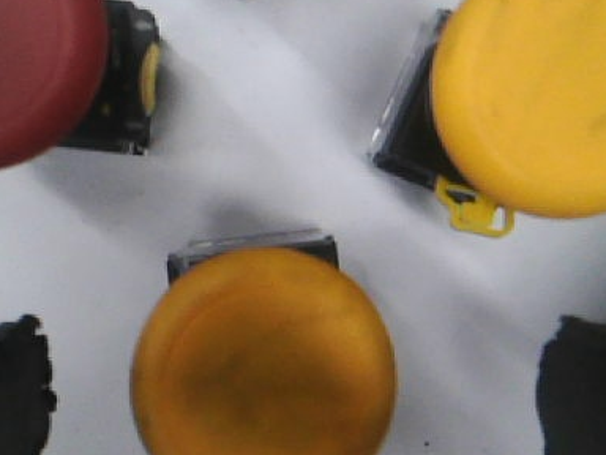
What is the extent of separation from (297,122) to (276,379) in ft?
0.288

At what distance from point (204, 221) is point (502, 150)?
3.56 inches

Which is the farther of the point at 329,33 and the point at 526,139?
the point at 329,33

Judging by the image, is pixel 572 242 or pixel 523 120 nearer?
pixel 523 120

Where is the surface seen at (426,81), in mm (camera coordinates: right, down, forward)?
(24, -29, 152)

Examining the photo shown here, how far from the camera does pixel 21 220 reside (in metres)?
0.183

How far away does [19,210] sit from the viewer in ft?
0.598

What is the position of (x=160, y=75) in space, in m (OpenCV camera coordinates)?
(-0.034, -0.036, 0.182)

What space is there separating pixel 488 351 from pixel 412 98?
0.235 ft

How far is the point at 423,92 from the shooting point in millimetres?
154

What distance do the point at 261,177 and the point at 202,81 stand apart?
0.087 ft

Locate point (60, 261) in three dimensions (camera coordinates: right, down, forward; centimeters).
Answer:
(-5.7, 0.8, 18.4)

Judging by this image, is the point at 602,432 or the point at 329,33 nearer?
the point at 602,432

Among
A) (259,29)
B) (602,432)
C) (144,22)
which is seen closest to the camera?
(602,432)

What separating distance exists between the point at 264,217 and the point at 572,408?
0.306 ft

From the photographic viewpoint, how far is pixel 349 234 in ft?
0.615

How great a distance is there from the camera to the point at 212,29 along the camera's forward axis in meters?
0.182

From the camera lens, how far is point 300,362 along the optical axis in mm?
111

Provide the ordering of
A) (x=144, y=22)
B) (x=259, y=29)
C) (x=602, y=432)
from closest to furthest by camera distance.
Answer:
(x=602, y=432)
(x=144, y=22)
(x=259, y=29)

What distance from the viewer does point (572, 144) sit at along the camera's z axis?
4.42 inches

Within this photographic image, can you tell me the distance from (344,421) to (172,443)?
24mm

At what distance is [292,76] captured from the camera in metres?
0.184

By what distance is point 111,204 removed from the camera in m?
0.184
